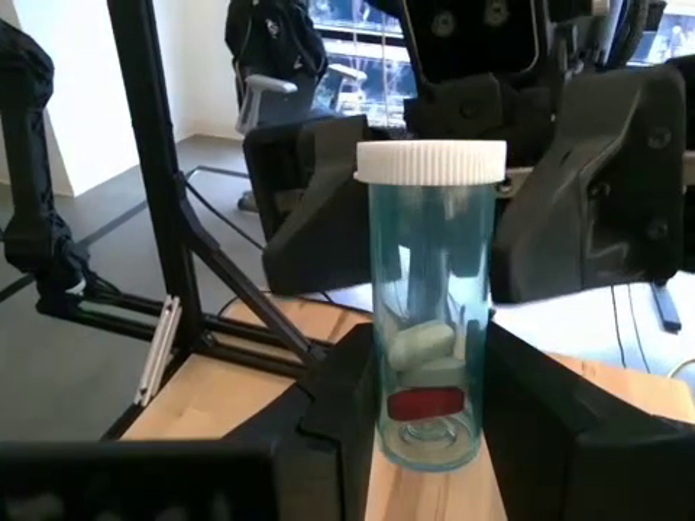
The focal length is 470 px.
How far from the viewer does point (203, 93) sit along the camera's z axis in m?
3.67

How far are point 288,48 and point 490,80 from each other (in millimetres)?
2753

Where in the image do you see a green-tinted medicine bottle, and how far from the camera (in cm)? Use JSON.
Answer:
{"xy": [426, 303], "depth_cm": 8.4}

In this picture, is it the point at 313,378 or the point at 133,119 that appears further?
the point at 133,119

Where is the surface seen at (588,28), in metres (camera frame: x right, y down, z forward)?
(0.089, -0.086, 0.165)

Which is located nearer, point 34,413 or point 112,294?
point 112,294

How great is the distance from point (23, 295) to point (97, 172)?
43.92 inches

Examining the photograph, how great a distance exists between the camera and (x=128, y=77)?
54.0cm

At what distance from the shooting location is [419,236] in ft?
0.27

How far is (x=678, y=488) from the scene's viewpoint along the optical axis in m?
0.04

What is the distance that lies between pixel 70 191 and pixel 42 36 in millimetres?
842

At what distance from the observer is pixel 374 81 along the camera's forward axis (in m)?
3.08

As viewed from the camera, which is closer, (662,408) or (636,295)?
(662,408)

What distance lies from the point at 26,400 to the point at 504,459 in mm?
2040

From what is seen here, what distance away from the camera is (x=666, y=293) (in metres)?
2.29

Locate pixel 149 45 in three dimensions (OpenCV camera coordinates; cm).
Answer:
(-21.3, -23.3, 52.1)

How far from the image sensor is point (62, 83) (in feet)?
8.87

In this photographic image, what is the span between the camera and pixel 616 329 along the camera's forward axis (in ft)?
6.74
